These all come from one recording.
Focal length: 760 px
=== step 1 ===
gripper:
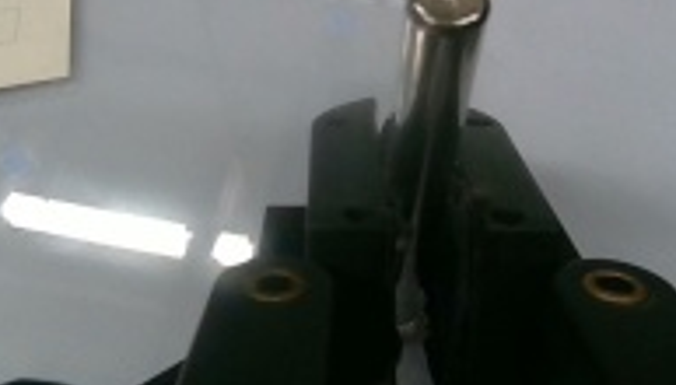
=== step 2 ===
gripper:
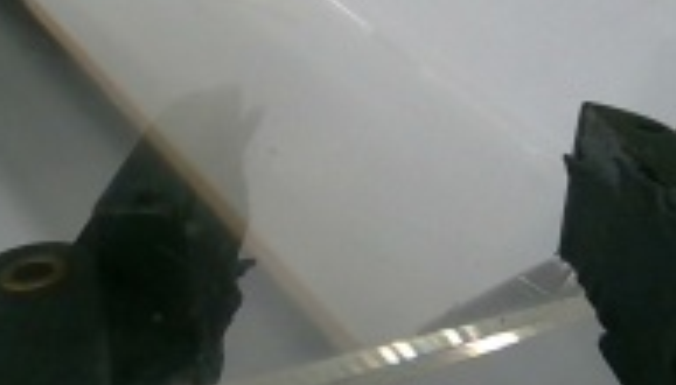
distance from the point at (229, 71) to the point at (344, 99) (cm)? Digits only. 3.4
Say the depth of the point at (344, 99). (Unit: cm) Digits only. 20.4
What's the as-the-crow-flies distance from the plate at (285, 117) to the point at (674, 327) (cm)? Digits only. 13.7
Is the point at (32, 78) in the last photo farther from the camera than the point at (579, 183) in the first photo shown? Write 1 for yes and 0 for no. 1
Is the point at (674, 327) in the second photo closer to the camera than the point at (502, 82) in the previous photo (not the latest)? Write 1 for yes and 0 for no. 1
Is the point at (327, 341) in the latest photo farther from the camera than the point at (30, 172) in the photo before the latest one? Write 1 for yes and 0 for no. 1
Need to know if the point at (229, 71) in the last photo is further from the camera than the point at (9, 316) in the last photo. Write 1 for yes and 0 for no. 1
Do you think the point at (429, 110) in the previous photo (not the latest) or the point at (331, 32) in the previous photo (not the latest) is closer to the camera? point at (429, 110) in the previous photo (not the latest)
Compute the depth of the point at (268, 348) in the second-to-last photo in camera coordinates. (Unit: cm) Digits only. 6.5
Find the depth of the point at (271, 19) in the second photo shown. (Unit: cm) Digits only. 22.4
